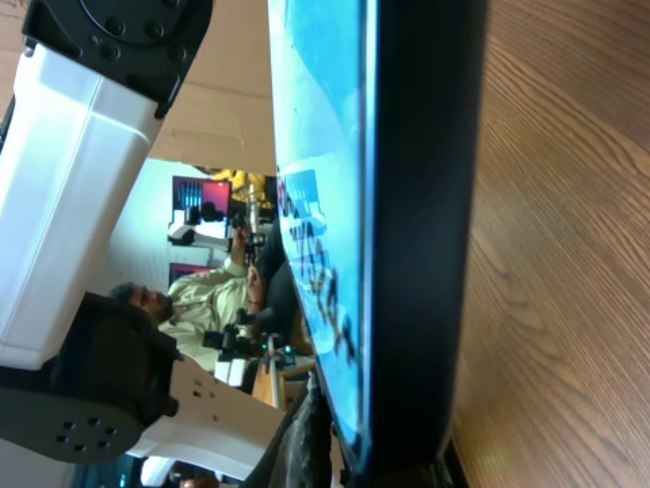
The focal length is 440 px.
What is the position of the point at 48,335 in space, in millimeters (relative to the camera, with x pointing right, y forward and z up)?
(-154, 254, -51)

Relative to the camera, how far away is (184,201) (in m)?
3.385

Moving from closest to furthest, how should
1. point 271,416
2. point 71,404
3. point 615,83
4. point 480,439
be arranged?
1. point 71,404
2. point 615,83
3. point 271,416
4. point 480,439

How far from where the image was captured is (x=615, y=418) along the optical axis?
29.7 centimetres

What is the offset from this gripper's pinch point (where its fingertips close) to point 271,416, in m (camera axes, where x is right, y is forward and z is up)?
(-0.052, 0.294, -0.116)

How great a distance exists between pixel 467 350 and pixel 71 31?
0.448 metres

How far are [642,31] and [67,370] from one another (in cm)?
44.7

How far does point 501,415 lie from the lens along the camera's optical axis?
1.377 ft

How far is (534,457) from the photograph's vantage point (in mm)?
373

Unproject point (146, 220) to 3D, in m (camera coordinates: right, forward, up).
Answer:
(-1.410, 3.598, 0.190)

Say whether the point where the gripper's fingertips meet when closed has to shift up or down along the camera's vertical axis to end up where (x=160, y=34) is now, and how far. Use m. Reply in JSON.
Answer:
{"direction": "up", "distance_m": 0.121}

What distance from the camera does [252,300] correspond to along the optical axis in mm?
2127

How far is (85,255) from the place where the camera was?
0.236 meters

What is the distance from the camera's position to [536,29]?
409mm

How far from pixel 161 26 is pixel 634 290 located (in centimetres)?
32.4

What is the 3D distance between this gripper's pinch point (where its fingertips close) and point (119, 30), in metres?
0.174

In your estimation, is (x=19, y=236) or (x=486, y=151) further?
(x=486, y=151)

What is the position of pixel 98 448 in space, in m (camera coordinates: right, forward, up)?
(-0.144, 0.289, -0.130)

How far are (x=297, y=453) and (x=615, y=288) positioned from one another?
1.059 feet

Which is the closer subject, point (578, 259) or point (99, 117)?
point (99, 117)

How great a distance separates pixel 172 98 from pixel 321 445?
0.601 feet

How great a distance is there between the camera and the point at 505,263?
42.9cm

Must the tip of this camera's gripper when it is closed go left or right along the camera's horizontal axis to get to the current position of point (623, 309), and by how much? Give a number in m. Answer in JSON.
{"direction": "right", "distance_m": 0.206}

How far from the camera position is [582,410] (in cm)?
32.5

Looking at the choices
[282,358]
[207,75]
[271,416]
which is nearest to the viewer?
[271,416]

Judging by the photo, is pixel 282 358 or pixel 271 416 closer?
pixel 271 416
